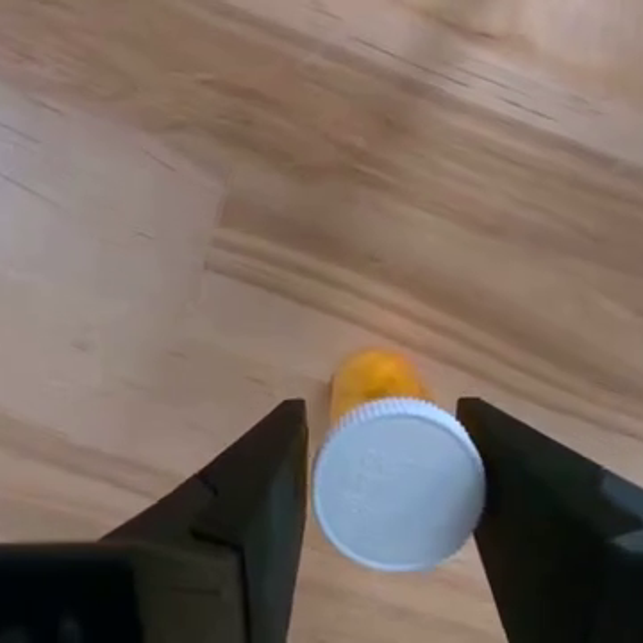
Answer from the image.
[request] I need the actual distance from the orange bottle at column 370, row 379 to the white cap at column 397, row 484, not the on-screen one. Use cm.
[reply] roughly 5.0 cm
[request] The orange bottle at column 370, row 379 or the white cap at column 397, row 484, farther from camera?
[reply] the orange bottle
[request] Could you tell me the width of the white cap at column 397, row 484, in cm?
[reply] roughly 2.5 cm
